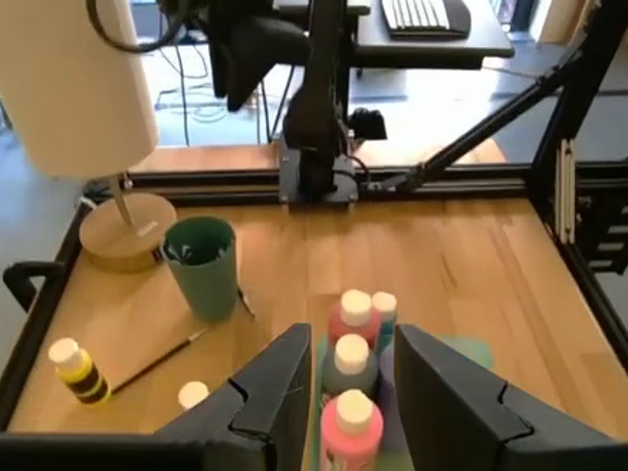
the teal cup at [199, 241] tip-to-tip length: 128 mm
the large white cylinder at [68, 84] camera range: 457 mm
the teal cup at [199, 241] - width: 70 mm
depth at the yellow bottle at [75, 366]: 466 mm
depth at the teal cup at [199, 241]: 564 mm
range the large white cylinder at [68, 84] to the teal cup at [199, 241]: 214 mm
